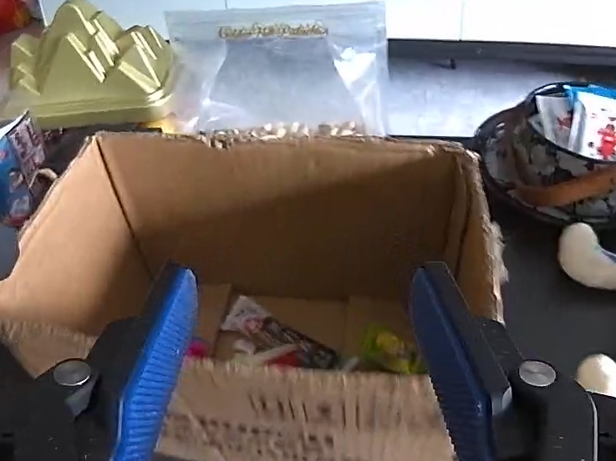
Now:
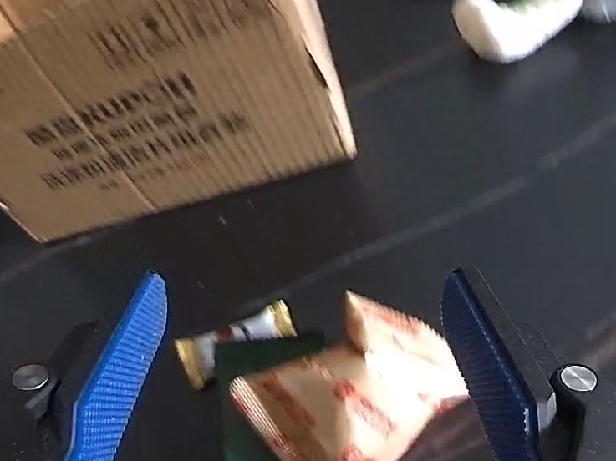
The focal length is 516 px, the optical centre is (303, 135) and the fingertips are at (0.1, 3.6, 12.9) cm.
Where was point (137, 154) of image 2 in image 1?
[240, 449]
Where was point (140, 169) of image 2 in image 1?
[234, 453]
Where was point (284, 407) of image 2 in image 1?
out of view
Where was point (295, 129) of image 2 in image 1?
out of view
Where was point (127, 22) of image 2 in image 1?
[299, 403]
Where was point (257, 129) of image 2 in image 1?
out of view
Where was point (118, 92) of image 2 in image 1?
[252, 424]
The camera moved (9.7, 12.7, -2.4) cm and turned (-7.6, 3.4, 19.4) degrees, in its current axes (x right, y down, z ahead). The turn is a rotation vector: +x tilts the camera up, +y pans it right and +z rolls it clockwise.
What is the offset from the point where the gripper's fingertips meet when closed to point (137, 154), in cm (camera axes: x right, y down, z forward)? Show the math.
Same point in image 1: (240, 449)
Lens distortion: too large to triangulate
Estimated depth ≈ 27.7 cm
Right of the camera ≈ -9.3 cm
Down from the camera ≈ 1.1 cm
From the fingertips = (right, down, depth) - fingertips = (-9.3, 1.1, 27.7) - (0.1, 3.6, 12.9) = (-9.4, -2.5, 14.8) cm
Between the fingers? no
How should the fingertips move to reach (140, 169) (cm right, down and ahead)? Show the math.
Same point in image 1: (234, 453)
Lens distortion: too large to triangulate
Estimated depth ≈ 28.6 cm
Right of the camera ≈ -9.4 cm
Down from the camera ≈ 2.0 cm
From the fingertips = (right, down, depth) - fingertips = (-9.4, 2.0, 28.6) - (0.1, 3.6, 12.9) = (-9.5, -1.6, 15.7) cm
Between the fingers? no
